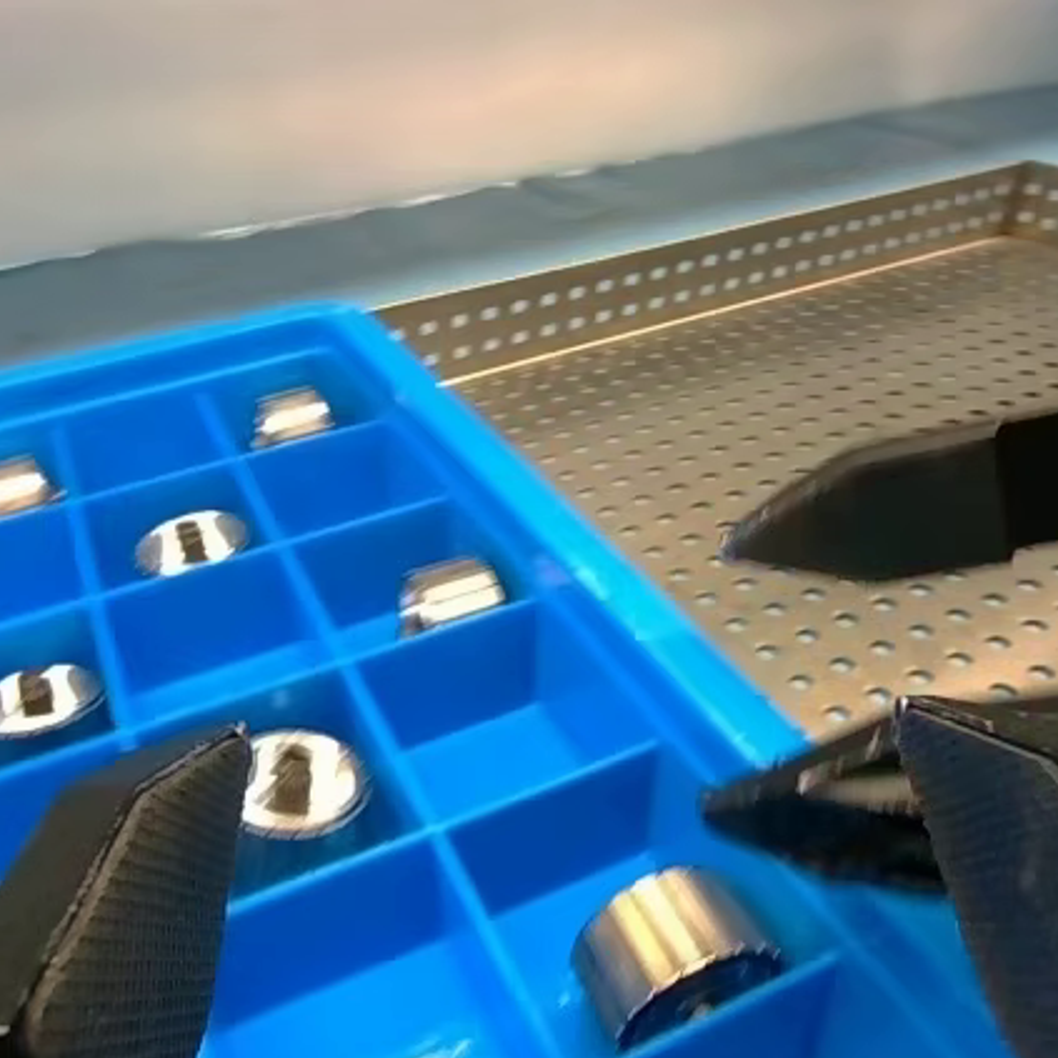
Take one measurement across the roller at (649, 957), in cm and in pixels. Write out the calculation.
Real size ≈ 3.3 cm
Edge pixels: (585, 990), (746, 908)
Apparent size = √((746 − 585)² + (990 − 908)²) = 181 px
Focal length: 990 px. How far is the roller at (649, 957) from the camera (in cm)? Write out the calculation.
Depth = focal length × real size / apparent size = 990 × 3.3 / 181 = 18.0 cm
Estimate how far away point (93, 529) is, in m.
0.294
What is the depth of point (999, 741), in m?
0.087
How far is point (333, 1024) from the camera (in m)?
0.199
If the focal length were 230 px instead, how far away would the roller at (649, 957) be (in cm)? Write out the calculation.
Depth = focal length × real size / apparent size = 230 × 3.3 / 181 = 4.2 cm
